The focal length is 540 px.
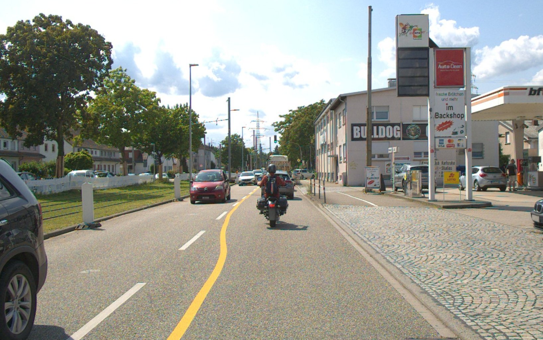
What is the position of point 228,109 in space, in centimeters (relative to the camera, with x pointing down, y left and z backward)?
(-714, 526, -6643)

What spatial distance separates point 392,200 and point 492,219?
876 cm

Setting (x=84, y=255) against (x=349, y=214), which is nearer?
(x=84, y=255)

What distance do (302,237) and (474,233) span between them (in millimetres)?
3862

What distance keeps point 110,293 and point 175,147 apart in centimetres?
6593

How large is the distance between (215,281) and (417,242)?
482 centimetres

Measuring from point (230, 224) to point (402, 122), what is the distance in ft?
110

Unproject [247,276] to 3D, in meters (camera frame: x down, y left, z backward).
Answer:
(1.48, 0.34, -7.87)

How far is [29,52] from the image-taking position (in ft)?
114

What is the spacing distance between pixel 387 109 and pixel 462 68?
24.3 m

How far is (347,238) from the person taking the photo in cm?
1216

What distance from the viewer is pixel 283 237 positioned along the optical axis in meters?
12.3

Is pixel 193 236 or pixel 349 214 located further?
pixel 349 214

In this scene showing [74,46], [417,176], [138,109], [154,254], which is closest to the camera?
[154,254]

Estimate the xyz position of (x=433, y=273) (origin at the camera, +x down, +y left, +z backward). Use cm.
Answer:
(143, -236, -773)

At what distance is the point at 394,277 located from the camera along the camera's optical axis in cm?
777

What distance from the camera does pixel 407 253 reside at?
381 inches

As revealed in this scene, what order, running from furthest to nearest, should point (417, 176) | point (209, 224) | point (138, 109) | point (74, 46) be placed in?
point (138, 109) > point (74, 46) > point (417, 176) > point (209, 224)

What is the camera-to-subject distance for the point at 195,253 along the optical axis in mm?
9929

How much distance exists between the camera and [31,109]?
34038mm

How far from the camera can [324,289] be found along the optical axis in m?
7.04

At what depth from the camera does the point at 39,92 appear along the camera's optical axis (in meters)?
35.0

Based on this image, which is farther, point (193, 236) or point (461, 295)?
point (193, 236)
